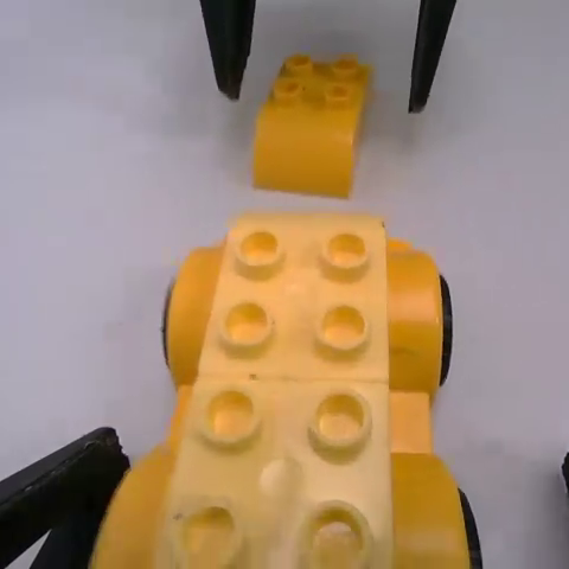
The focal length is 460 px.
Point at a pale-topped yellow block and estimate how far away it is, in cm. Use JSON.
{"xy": [280, 486], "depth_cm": 6.4}
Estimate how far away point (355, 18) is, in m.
0.228
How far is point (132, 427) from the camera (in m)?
0.109
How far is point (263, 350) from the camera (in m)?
0.077
